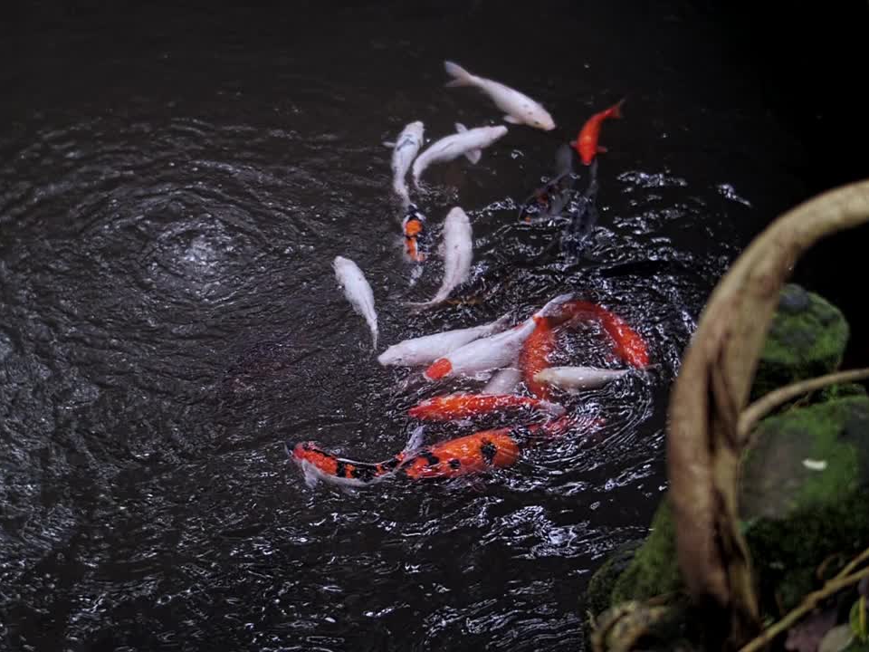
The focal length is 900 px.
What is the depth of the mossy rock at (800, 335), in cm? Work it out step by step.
Endpoints: (792, 284), (753, 399)
True size ≈ 30.8 cm
Size in pixels = √((792 - 753)² + (399 - 284)²) = 121 px
Distance = focal length · true size / size in pixels = 900 · 30.8 / 121 = 229.1 cm
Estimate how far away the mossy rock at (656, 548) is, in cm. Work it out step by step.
Endpoints: (667, 505), (614, 600)
True size ≈ 26.6 cm
Size in pixels = √((667 - 614)² + (600 - 505)²) = 109 px
Distance = focal length · true size / size in pixels = 900 · 26.6 / 109 = 219.6 cm
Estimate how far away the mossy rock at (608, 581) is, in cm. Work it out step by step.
Endpoints: (624, 543), (586, 618)
True size ≈ 24.2 cm
Size in pixels = √((624 - 586)² + (618 - 543)²) = 84 px
Distance = focal length · true size / size in pixels = 900 · 24.2 / 84 = 259.3 cm
